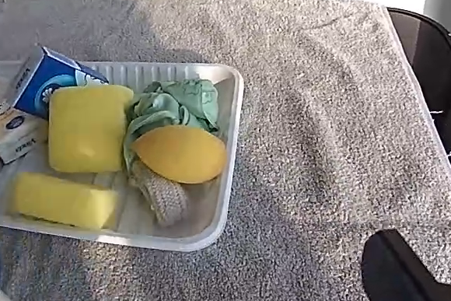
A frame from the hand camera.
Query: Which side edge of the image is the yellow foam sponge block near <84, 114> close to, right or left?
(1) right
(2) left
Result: (2) left
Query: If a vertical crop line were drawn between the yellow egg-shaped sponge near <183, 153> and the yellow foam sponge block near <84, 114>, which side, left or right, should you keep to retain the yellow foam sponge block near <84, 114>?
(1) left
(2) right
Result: (1) left
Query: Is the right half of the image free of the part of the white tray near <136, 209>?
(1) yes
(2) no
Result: (1) yes
